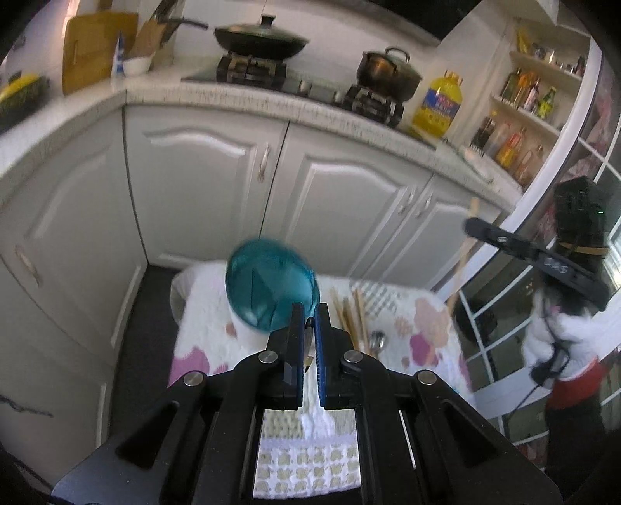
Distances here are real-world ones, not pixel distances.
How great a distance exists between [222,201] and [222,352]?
0.474 meters

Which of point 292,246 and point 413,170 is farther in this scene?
point 292,246

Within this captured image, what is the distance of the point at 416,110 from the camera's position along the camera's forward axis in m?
0.922

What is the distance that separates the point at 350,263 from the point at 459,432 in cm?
89.0

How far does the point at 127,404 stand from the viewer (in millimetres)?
500

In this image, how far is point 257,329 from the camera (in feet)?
0.855

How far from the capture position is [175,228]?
733 mm

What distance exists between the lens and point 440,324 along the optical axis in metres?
0.498

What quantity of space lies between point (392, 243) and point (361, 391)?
0.849 meters

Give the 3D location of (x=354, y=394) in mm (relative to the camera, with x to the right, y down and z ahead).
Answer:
(16, 46, 68)

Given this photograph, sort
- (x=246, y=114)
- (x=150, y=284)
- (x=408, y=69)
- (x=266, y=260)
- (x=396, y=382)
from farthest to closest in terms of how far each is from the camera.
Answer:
(x=150, y=284)
(x=408, y=69)
(x=246, y=114)
(x=266, y=260)
(x=396, y=382)

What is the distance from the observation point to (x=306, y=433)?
0.916 ft

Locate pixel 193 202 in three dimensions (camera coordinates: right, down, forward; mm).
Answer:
(-348, -157, 663)

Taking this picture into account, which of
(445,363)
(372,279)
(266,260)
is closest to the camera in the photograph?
(266,260)

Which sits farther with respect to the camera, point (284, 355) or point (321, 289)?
point (321, 289)

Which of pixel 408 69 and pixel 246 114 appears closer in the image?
pixel 246 114

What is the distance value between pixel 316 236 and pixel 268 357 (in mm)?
733

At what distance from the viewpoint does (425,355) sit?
42.9 cm

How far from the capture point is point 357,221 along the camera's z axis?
76.6cm

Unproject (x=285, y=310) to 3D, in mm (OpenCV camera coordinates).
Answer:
(-30, 76, 316)

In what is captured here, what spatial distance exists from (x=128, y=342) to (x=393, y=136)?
1.074 m

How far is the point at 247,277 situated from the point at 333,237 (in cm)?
53.3

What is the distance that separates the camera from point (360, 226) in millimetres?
784
